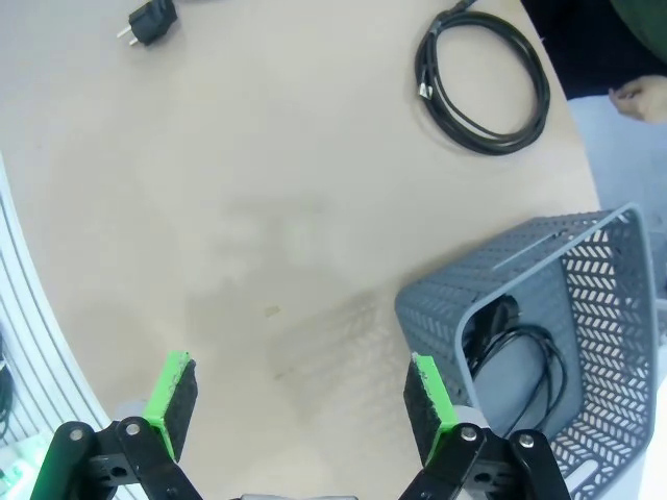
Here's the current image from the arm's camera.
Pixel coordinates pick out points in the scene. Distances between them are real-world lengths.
what is distance between the point at <13, 247> and the point at <88, 277>
9.0 centimetres
I want to know how far the point at <94, 76> is from the camera.
26.5 centimetres
Find the distance between the point at <152, 230> and the point at <74, 429>.
24.1 centimetres
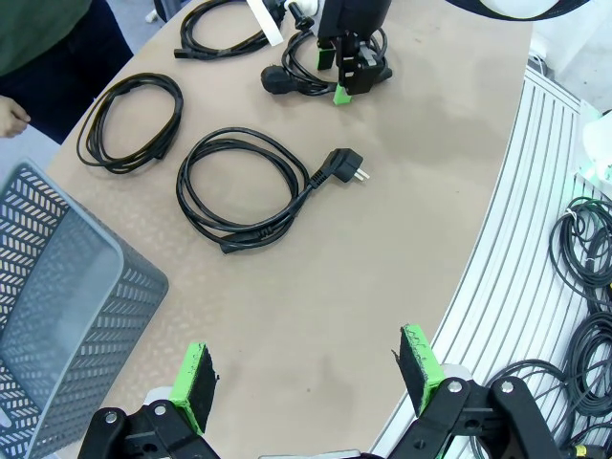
what is distance between the point at <370, 305> and the point at <499, 324>
29.7 centimetres
I want to know how far the point at <541, 157> is from the camera.
58.1 centimetres
Find the distance between the point at <274, 250> and the point at <328, 23>.
26.3 centimetres
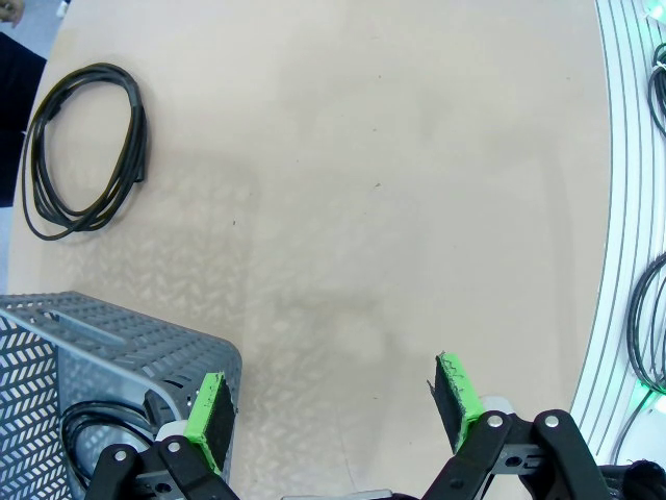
what is distance between the point at <311, 48> and the point at <134, 279>
25.0 centimetres
I want to know how far the point at <416, 336> is from the camera.
28.4 centimetres
Find the distance between the point at <423, 111> and the point at <416, 336>.
17.7 centimetres
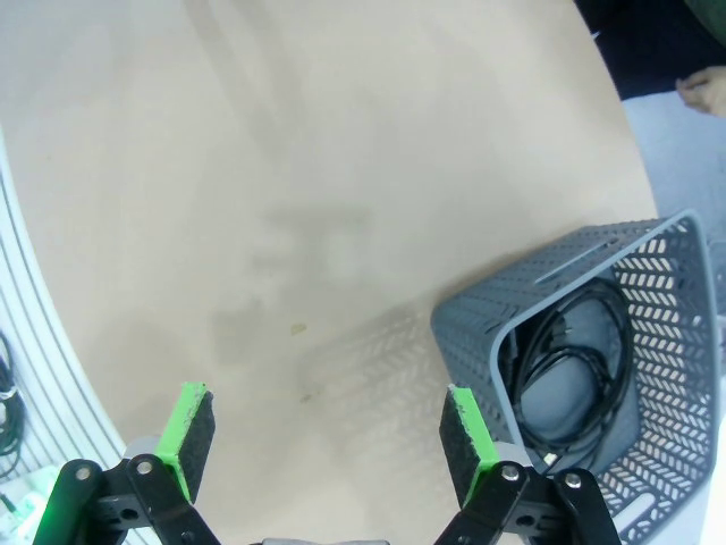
what is distance between the point at <175, 470> and the point at <365, 149>
28.1 centimetres
I want to know how far the point at <411, 166> is from the camera.
32.7 centimetres
Find the distance between the point at <411, 166> and the point at <601, 131>.
22.0 centimetres
